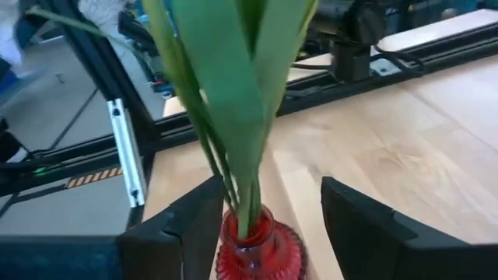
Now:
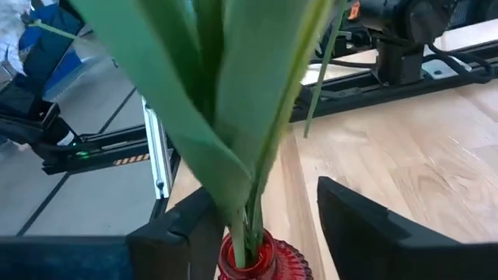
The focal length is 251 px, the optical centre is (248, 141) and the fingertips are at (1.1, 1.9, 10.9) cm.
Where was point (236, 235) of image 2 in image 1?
[242, 202]
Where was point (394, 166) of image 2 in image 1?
[357, 152]
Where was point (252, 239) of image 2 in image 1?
[253, 210]
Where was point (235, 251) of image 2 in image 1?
[239, 221]
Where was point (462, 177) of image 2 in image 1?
[413, 156]
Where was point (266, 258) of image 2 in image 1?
[265, 230]
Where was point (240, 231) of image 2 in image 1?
[246, 197]
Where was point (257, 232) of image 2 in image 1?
[257, 204]
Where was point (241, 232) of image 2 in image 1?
[248, 199]
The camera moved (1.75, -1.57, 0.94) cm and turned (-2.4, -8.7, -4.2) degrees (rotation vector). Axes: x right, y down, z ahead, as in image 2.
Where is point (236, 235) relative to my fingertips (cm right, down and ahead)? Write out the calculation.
In image 1: (242, 202)
Lens distortion: small
With the camera's turn undone = (242, 202) rotated by (2.4, 8.7, 4.2) degrees = (276, 192)
Shift in y = 192 - 235 = -43 px
Pixels from centre = 192 - 141 = 51 px
Depth = (focal length * move down - pixels from centre * move ahead) / shift = (251 * (-1.57) - 51 * 0.94) / (-43) = (-394.07 - 47.94) / (-43) = -442.01 / (-43) = 10.3 cm
Right of the camera = (x - centre x) * depth / focal length = (236 - 248) * 10.3 / 251 = -0.5 cm
Down from the camera = (y - centre y) * depth / focal length = (235 - 141) * 10.3 / 251 = 3.9 cm
Offset = (right, down, depth) - fingertips = (-0.5, 3.9, 10.3) - (1.1, 1.9, 10.9) = (-1.6, 2.0, -0.6) cm
Would closing now pinch that exact spot? maybe
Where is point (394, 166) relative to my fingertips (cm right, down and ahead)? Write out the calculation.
In image 1: (357, 152)
Lens distortion: small
With the camera's turn undone = (357, 152) rotated by (2.4, 8.7, 4.2) degrees = (405, 152)
Shift in y = 152 - 166 = -14 px
Pixels from centre = 152 - 141 = 11 px
Depth = (focal length * move down - pixels from centre * move ahead) / shift = (251 * (-1.57) - 11 * 0.94) / (-14) = (-394.07 - 10.34) / (-14) = -404.41 / (-14) = 28.9 cm
Right of the camera ~ 17.0 cm
Down from the camera ~ 3.0 cm
Offset = (right, down, depth) - fingertips = (17.0, 3.0, 28.9) - (1.1, 1.9, 10.9) = (15.9, 1.1, 18.0) cm
Would closing now pinch that exact spot? no
